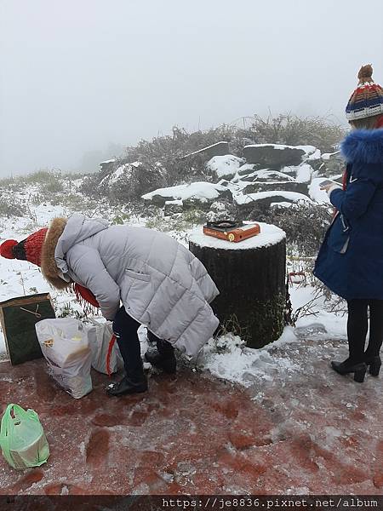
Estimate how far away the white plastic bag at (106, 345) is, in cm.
290.4
